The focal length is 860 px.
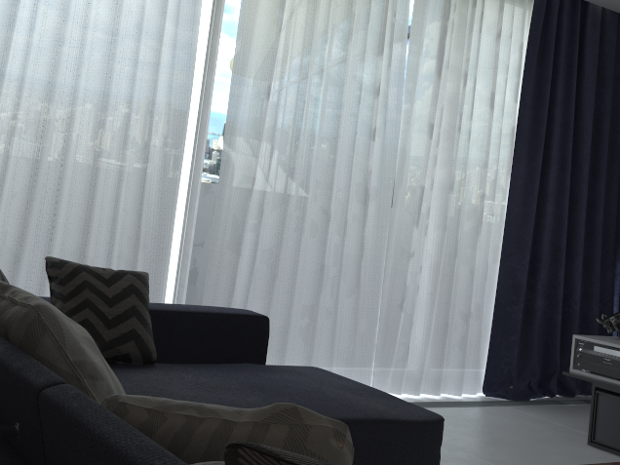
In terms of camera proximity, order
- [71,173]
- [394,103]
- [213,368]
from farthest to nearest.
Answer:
[394,103] → [71,173] → [213,368]

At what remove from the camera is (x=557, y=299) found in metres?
5.61

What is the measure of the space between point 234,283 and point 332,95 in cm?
113

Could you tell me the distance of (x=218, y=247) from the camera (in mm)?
4246

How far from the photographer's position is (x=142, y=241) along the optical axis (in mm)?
4045

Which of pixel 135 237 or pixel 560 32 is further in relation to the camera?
pixel 560 32

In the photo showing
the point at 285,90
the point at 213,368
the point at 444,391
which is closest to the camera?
the point at 213,368

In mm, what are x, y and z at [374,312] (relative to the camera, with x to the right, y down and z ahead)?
(352, 430, 4820)

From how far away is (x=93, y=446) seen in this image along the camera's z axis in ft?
4.03

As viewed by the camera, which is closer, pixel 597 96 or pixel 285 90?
pixel 285 90

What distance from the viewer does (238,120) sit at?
4.22 meters

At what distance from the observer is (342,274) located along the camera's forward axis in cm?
470

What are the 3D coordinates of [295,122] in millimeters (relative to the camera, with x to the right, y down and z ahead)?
(-72, -563, 4377)

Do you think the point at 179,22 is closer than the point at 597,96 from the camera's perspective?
Yes

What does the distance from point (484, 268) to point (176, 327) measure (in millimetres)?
2430

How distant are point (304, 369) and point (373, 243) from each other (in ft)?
4.21

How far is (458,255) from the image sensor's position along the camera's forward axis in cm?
521

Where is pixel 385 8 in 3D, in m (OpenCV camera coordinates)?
(0.42, -1.23, 4.64)

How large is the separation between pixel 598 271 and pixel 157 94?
3.29 m

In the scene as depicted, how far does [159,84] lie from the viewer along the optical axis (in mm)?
4036

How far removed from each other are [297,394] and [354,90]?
207cm

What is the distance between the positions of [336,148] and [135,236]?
1186 millimetres

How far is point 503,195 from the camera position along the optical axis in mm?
5346
